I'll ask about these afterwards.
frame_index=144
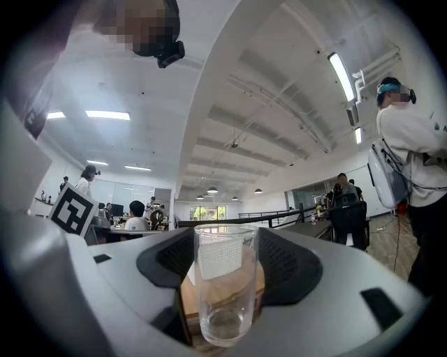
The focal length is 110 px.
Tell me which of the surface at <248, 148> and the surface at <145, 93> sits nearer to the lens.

the surface at <145, 93>

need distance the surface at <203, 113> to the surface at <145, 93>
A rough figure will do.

around 7 feet

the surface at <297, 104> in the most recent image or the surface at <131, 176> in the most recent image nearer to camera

the surface at <297, 104> in the most recent image

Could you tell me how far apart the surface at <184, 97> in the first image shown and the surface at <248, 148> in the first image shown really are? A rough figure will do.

around 10 feet

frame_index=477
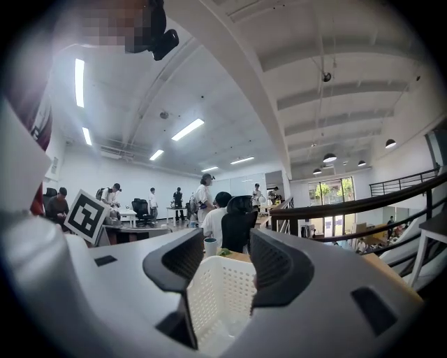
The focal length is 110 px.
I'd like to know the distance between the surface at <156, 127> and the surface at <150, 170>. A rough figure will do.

around 10 feet

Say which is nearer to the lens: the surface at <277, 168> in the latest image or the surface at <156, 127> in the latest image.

the surface at <156, 127> in the latest image

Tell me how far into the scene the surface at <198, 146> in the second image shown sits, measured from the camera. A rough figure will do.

around 16 feet

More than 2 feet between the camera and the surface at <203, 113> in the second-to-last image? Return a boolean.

true

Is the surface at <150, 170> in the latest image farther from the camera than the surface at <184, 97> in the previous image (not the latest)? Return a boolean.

true

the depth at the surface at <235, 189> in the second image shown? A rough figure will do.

around 20 feet

